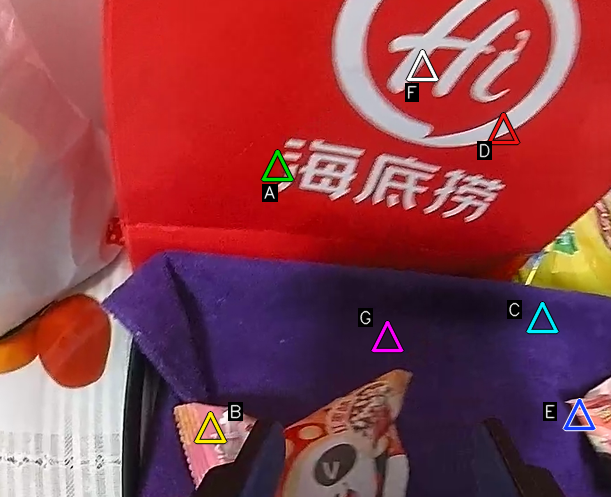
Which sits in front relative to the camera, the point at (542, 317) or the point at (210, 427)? point at (210, 427)
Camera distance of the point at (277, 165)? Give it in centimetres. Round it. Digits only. 16
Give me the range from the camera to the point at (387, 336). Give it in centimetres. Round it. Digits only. 22
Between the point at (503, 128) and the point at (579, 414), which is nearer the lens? point at (503, 128)
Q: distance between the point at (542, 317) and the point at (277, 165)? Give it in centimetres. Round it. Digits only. 19
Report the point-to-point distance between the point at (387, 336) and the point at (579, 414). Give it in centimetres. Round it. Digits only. 13
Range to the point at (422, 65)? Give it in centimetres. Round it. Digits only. 13
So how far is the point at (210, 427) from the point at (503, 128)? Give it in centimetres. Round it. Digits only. 16
